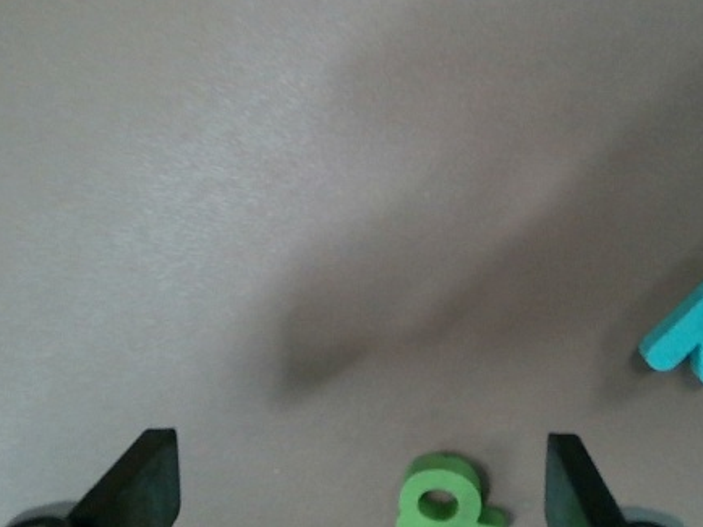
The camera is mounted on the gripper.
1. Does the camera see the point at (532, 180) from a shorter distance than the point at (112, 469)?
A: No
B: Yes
A
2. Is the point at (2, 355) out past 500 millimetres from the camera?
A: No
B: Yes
A
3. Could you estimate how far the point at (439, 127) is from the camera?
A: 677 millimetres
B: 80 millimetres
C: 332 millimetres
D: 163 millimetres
D
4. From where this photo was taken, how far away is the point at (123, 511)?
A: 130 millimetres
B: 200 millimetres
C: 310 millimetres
A
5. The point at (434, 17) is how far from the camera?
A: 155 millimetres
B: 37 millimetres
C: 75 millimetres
A
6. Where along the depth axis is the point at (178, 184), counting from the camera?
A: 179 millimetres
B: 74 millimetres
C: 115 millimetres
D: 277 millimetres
A
